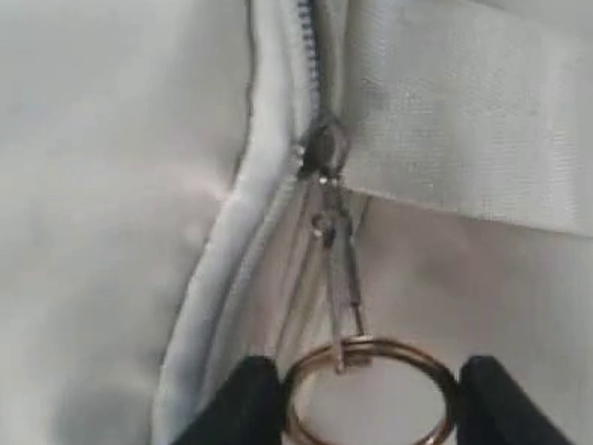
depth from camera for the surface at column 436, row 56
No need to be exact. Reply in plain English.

The z-distance from the camera to the surface at column 436, row 56 is 5in.

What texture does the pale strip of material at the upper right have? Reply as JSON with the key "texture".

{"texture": "fine woven"}

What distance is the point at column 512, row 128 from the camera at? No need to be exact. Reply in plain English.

The scene depth at the point at column 512, row 128 is 5in.

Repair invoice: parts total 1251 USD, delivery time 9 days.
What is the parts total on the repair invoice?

1251 USD

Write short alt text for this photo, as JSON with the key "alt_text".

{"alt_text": "Close-up of a zipper on pale fabric, with a metal ring attached to its pull and dark gripper tips at the bottom edge."}

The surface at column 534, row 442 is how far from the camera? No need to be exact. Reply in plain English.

From where the picture was taken, the surface at column 534, row 442 is about 3in away.

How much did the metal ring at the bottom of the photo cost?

Can't tell from the photo.

